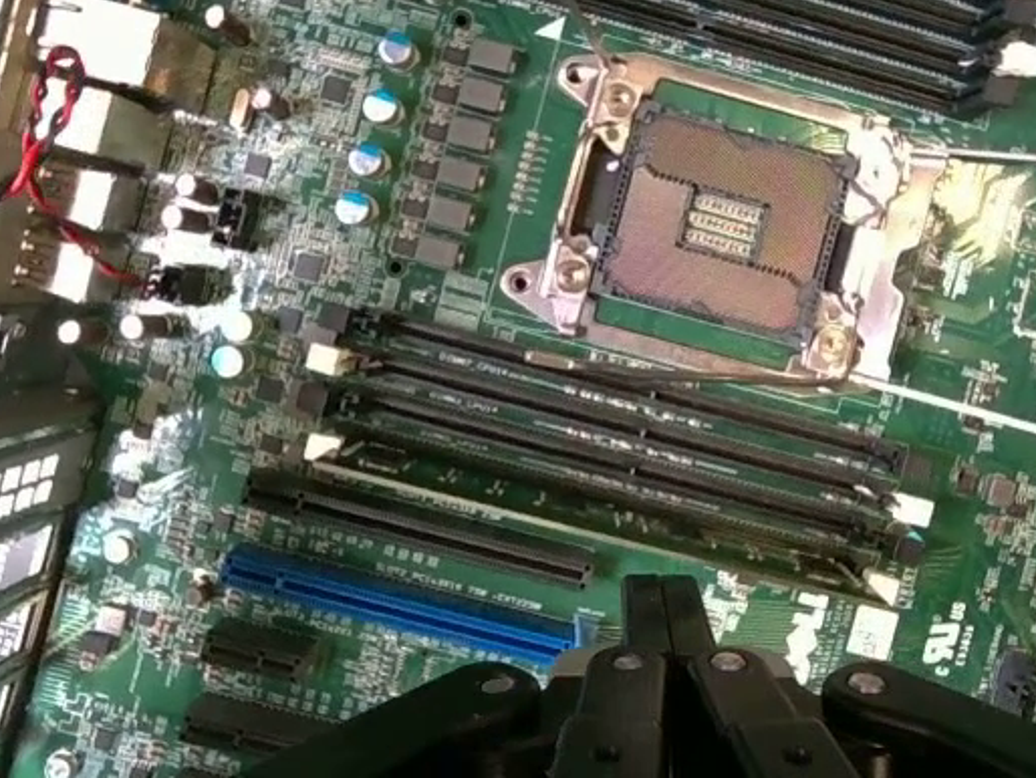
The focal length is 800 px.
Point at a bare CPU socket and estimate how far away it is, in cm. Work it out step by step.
Pixel: (724, 214)
Opposite edges: (617, 196), (832, 253)
Span in pixels = √((832 - 617)² + (253 - 196)²) = 222 px
True span ≈ 5.8 cm
Depth = focal length · true span / span in pixels = 800 · 5.8 / 222 = 20.9 cm
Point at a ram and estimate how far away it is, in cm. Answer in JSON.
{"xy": [623, 519], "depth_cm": 19.4}
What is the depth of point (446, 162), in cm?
20.0
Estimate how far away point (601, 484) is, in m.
0.205
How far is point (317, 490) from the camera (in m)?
0.199
